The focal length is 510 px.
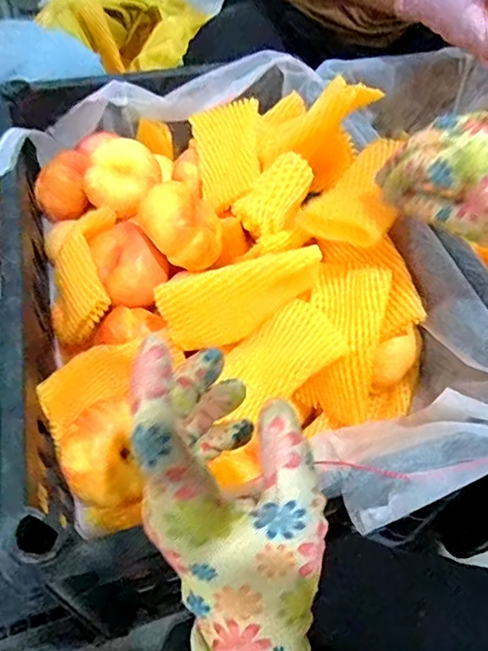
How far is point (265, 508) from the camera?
0.702ft

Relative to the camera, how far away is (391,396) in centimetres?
43.9

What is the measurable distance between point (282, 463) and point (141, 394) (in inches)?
2.61

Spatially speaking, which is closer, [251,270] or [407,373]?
[251,270]

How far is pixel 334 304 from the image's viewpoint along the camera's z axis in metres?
0.420

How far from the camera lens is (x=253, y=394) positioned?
0.396 m

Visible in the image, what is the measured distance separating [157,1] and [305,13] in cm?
39.9

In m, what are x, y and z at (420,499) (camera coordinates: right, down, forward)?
(0.103, 0.102, 0.297)

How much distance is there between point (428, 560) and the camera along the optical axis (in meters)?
0.397

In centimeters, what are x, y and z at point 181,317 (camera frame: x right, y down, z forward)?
(-4.8, -0.6, 39.2)

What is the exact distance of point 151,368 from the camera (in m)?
0.213

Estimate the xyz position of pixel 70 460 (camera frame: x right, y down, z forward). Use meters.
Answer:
(-0.121, 0.094, 0.356)

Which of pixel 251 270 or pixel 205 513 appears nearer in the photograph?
pixel 205 513

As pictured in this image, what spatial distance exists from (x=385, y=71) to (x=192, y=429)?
1.737ft

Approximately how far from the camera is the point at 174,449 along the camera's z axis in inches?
8.09

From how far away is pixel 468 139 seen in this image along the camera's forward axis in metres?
0.318

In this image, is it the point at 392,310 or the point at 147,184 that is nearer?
the point at 392,310

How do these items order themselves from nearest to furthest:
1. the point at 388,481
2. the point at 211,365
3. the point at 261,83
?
the point at 211,365, the point at 388,481, the point at 261,83

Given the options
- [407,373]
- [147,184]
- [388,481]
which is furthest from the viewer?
[147,184]

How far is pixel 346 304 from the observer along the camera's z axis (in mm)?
413

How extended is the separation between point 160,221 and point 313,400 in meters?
0.198

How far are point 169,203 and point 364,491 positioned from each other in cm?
26.5

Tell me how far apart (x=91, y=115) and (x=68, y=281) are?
221 millimetres
